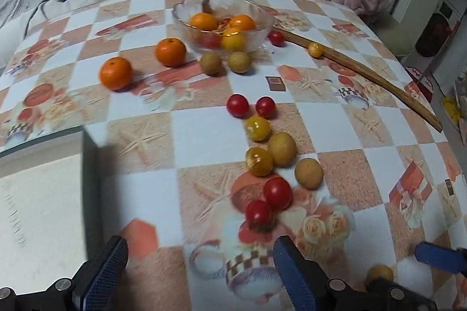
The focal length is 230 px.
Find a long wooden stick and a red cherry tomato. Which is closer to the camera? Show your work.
Long wooden stick: at (332, 54), depth ≈ 25.9 cm
Red cherry tomato: at (237, 106), depth ≈ 20.1 cm
Comparison: 20.1 < 25.9
Closer: red cherry tomato
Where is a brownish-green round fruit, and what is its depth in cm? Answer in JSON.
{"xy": [239, 61], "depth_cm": 22.5}
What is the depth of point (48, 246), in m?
0.157
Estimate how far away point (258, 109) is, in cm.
20.5
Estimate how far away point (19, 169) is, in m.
0.185
